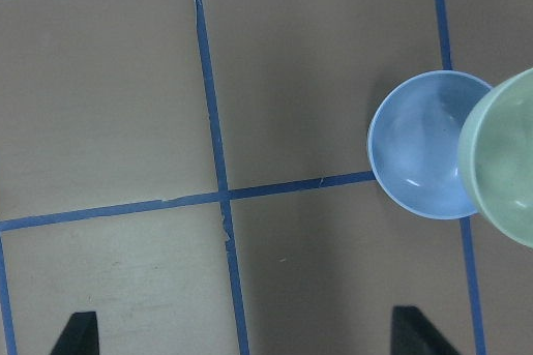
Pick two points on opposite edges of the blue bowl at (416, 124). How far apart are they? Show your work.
Actual size ≈ 12.8 cm
Opposite edges: (417, 213), (434, 71)
Apparent size = √((434 − 417)² + (213 − 71)²) = 143 px
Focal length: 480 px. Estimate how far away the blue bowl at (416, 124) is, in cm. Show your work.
Distance = focal length × actual size ÷ apparent size = 480 × 12.8 ÷ 143 = 43.0 cm
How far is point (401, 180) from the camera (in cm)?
47.4
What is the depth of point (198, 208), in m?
0.49
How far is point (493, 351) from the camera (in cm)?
48.7
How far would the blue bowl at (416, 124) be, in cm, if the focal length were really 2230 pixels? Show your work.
Distance = focal length × actual size ÷ apparent size = 2230 × 12.8 ÷ 143 = 199.6 cm
